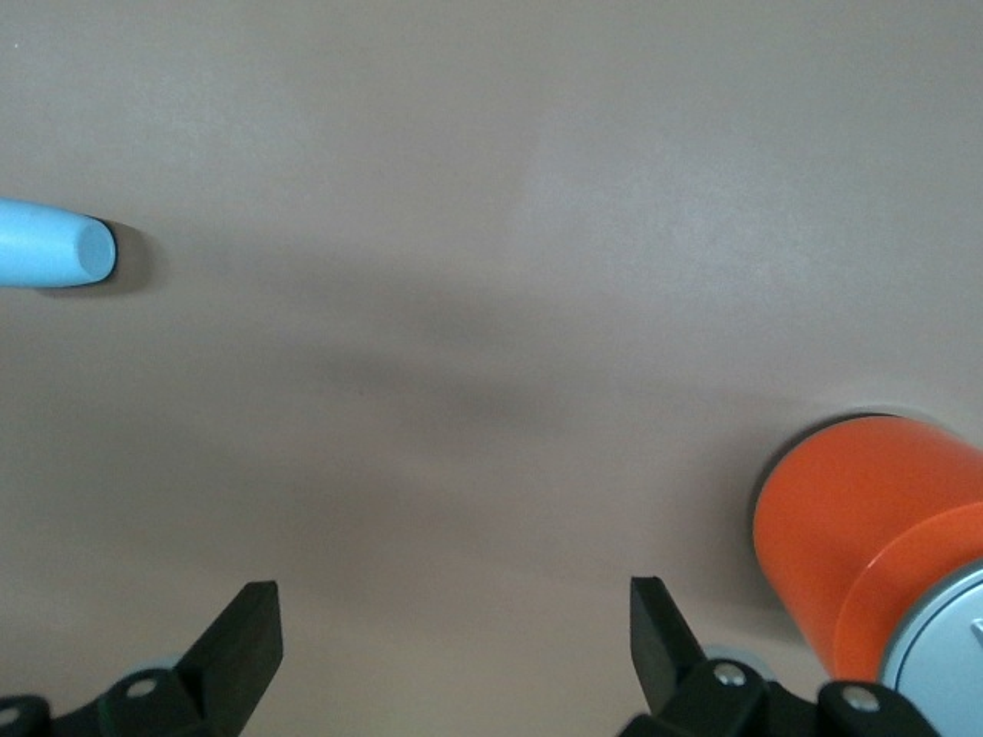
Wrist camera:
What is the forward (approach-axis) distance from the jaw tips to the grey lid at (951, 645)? About 11.2 cm.
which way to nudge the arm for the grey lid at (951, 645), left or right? Right.
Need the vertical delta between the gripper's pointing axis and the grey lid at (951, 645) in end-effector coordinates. 8.8 cm down.
